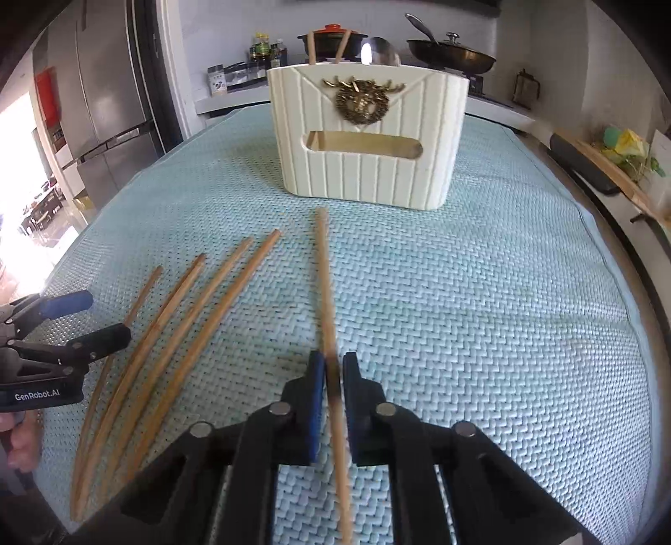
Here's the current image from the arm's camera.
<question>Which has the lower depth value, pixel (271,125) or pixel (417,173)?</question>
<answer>pixel (417,173)</answer>
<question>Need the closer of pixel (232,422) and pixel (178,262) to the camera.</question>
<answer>pixel (232,422)</answer>
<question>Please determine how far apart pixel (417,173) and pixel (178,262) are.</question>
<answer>21.1 cm</answer>
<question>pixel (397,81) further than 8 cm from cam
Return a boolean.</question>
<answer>true</answer>
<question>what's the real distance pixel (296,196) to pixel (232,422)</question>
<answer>20.4 cm</answer>
